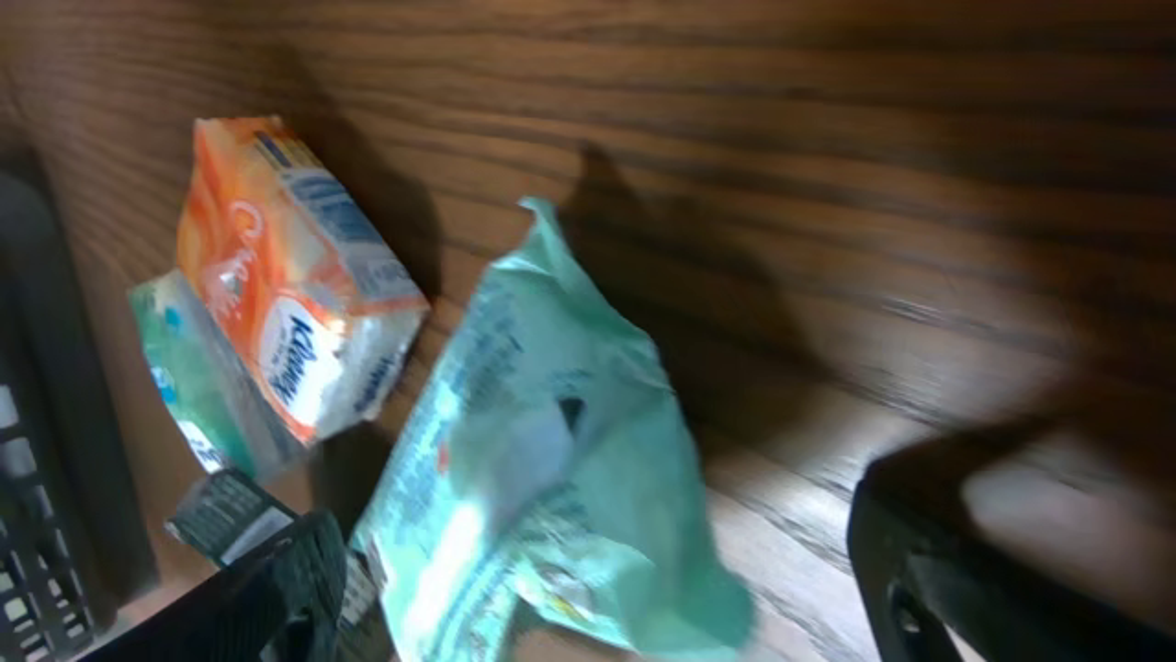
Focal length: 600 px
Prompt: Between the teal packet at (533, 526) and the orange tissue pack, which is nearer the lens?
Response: the teal packet

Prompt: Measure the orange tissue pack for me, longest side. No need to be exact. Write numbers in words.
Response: eight centimetres

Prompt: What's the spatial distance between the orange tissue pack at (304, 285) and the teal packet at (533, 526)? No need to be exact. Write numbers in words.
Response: eight centimetres

